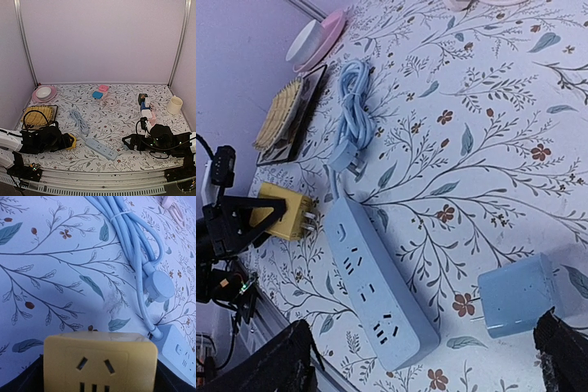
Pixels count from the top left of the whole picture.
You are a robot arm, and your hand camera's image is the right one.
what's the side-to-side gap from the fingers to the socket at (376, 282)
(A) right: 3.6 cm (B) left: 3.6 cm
B
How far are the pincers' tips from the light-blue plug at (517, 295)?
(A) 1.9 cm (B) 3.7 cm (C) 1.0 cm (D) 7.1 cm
D
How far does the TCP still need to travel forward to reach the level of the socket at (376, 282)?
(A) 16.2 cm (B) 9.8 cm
B
